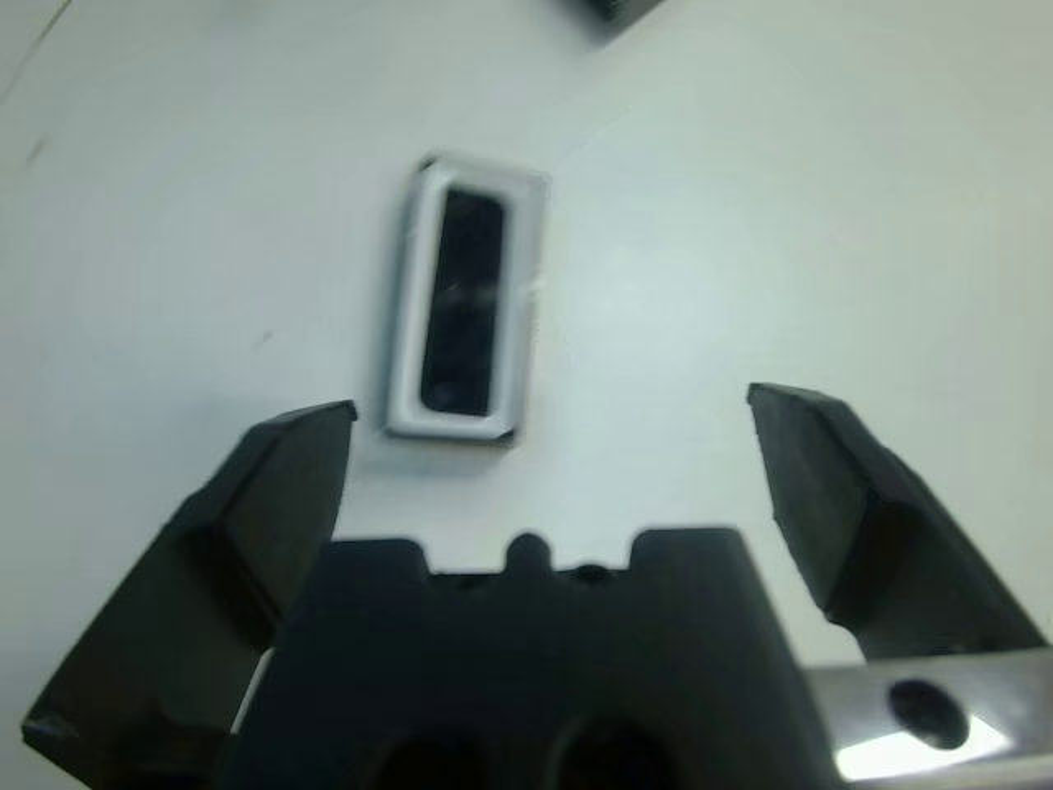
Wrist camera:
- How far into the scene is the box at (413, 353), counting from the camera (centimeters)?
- Approximately 16.5 centimeters
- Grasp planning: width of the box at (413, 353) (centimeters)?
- Approximately 4.9 centimeters
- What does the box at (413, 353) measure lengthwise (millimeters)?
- Approximately 104 millimeters
